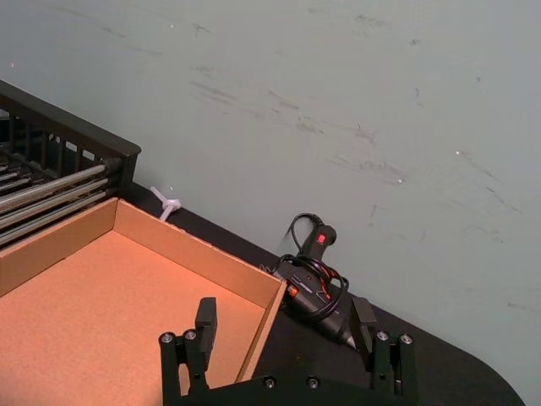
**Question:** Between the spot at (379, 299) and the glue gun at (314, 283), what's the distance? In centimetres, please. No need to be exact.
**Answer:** 13

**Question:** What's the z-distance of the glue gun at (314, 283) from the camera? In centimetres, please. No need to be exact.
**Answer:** 34

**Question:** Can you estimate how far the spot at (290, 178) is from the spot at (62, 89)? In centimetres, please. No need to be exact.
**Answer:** 35

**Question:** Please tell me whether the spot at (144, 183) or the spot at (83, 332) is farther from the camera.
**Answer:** spot at (144, 183)

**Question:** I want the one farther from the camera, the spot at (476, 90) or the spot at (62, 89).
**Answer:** spot at (62, 89)

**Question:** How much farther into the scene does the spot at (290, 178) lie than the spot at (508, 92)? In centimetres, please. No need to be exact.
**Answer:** 9

